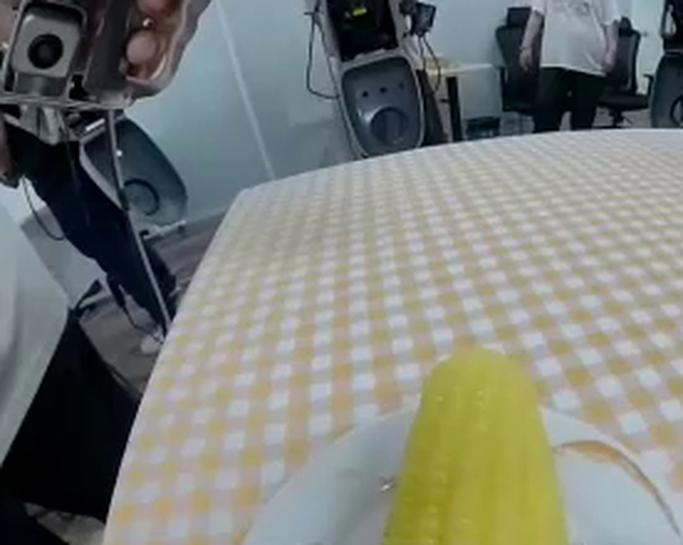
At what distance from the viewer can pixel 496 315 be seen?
191 mm

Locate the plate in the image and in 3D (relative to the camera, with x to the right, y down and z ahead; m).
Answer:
[313,494], at (-0.014, 0.081, 0.127)

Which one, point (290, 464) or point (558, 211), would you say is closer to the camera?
point (290, 464)

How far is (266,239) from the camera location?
361mm

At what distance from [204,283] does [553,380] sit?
10.91 inches

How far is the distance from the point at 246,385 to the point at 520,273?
0.576ft

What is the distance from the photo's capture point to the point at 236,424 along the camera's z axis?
0.590 feet

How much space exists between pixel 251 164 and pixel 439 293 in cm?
290.4

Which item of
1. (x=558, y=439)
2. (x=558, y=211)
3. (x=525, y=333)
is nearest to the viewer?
(x=558, y=439)

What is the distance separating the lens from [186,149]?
2.823 metres

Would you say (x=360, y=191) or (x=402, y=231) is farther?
(x=360, y=191)

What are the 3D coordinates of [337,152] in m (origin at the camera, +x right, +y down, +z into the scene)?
(-0.047, -0.905, 2.916)

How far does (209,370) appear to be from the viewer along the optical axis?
222mm

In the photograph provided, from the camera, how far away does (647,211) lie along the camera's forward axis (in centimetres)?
25.0

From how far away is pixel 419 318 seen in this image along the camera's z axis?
0.680 ft

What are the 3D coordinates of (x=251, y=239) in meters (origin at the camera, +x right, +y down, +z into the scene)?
(-0.085, -0.032, 0.372)

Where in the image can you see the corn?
(466,536)

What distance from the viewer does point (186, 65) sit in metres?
2.605

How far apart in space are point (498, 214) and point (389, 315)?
0.483ft
